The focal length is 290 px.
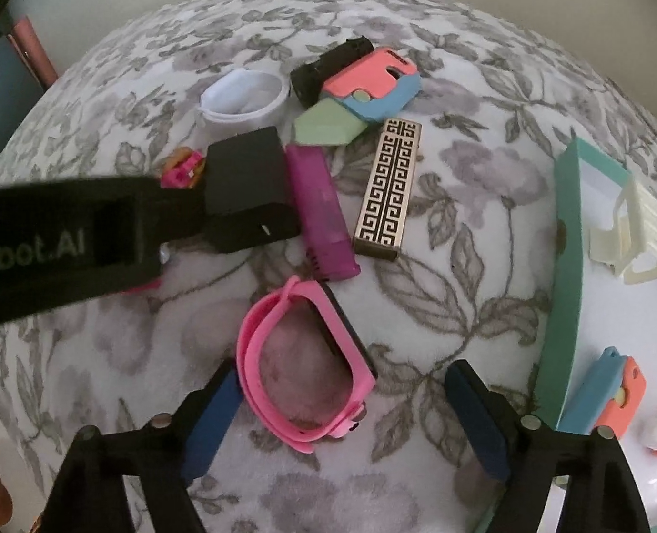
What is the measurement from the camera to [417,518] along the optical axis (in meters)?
0.089

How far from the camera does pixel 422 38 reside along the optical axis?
0.206 meters

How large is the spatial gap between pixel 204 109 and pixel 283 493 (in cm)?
20.3

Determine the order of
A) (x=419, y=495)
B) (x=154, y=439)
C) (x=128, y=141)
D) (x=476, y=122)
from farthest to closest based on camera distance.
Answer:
1. (x=128, y=141)
2. (x=476, y=122)
3. (x=419, y=495)
4. (x=154, y=439)

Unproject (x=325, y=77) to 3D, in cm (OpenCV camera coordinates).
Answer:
(-0.3, -11.3, 14.9)

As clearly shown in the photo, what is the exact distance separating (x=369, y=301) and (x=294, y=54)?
215 mm

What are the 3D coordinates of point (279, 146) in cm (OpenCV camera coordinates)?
(-2.3, -5.7, 12.9)

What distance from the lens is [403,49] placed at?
0.192 m

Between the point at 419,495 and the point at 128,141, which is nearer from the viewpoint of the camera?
the point at 419,495

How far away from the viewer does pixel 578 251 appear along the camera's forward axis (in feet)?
0.320

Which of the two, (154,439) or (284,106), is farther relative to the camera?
(284,106)

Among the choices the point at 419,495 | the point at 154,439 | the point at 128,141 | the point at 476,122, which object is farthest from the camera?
the point at 128,141

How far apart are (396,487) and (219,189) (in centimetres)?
14.9

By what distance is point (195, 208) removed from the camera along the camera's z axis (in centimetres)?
10.7

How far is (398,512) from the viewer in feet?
0.299

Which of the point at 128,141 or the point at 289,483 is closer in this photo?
the point at 289,483

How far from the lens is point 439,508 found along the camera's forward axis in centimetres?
8.9

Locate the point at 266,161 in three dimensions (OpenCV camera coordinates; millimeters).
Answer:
(-28, -47, 123)

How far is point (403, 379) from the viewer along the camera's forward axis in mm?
113

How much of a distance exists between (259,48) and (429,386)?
0.963ft

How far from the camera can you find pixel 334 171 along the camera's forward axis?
152mm

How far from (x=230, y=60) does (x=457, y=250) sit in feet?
0.814

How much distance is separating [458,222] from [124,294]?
184mm
